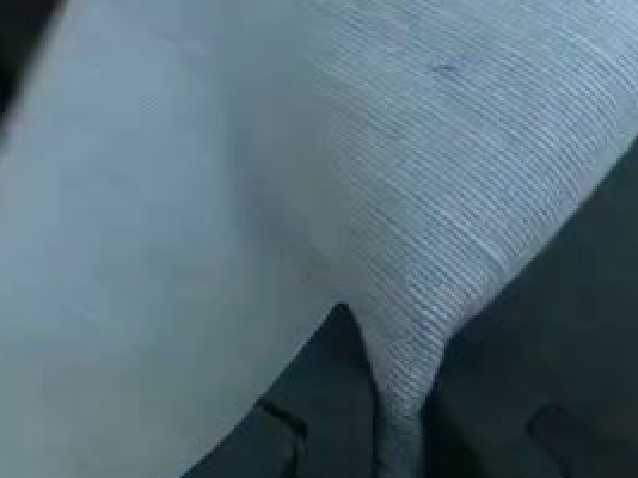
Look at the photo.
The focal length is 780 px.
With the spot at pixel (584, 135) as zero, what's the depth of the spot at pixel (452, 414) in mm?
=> -25
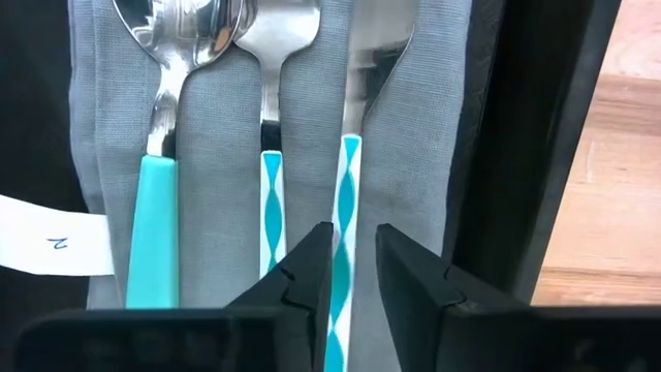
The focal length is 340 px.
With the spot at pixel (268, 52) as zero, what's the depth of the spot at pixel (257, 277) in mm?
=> 23
